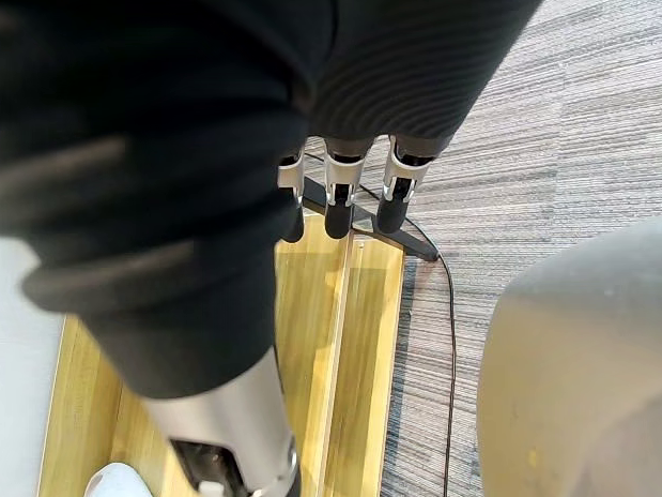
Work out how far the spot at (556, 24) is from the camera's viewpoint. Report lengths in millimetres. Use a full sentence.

The distance from the camera to the spot at (556, 24) is 545 mm.

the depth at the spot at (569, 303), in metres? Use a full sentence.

The distance from the camera to the spot at (569, 303) is 0.127 m.

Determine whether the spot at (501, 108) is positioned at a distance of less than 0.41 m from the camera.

No.

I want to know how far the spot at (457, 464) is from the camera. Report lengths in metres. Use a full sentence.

The spot at (457, 464) has a depth from the camera of 0.518 m.

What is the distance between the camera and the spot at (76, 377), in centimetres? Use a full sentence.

The spot at (76, 377) sits 37.3 cm from the camera.

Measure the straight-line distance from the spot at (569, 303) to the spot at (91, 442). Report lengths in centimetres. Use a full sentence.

The vector from the spot at (569, 303) to the spot at (91, 442) has a length of 52.1 cm.

